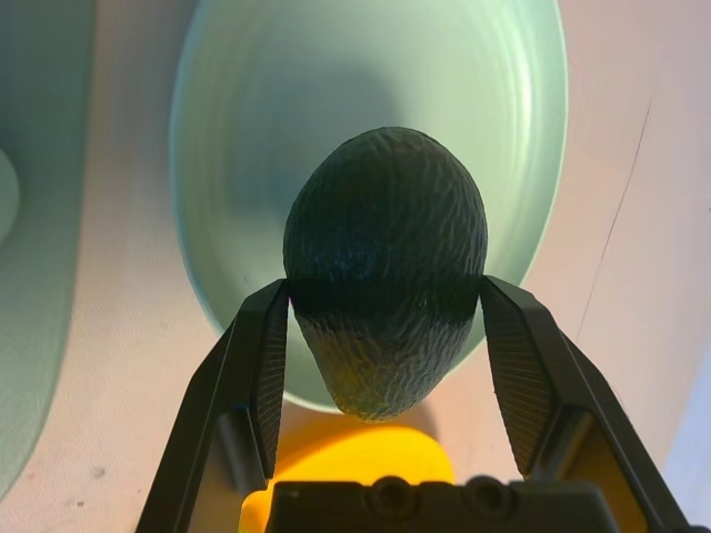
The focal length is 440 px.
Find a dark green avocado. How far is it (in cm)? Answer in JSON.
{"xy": [386, 232], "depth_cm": 10.1}
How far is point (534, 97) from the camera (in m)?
0.210
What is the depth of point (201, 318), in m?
0.142
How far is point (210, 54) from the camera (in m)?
0.121
